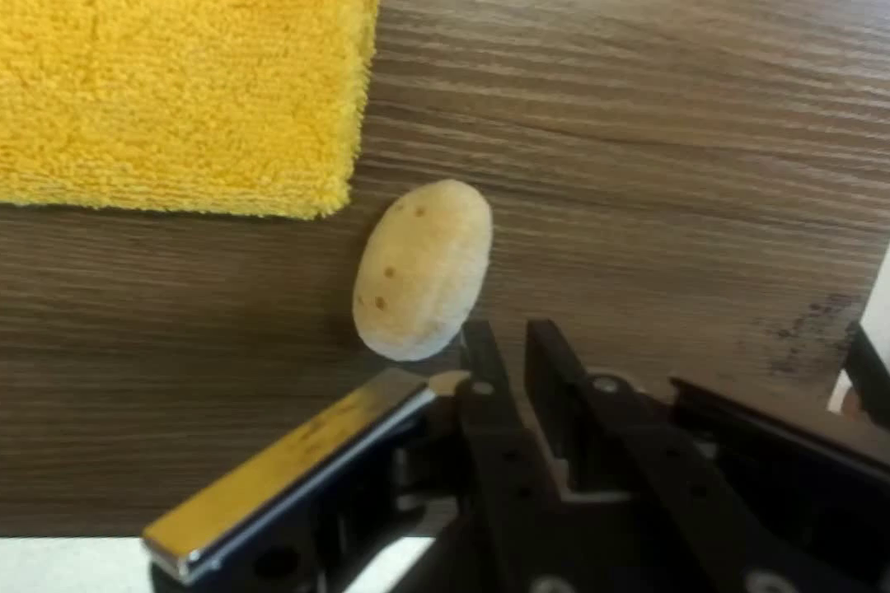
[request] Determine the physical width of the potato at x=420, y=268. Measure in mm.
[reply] Close to 40 mm.
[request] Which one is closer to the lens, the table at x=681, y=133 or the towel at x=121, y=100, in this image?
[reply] The towel, by the look of it.
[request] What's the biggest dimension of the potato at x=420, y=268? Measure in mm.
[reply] It's about 63 mm long.
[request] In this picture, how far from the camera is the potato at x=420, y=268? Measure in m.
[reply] Around 0.187 m.
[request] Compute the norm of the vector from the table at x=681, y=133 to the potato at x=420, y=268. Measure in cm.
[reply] ~11.3 cm
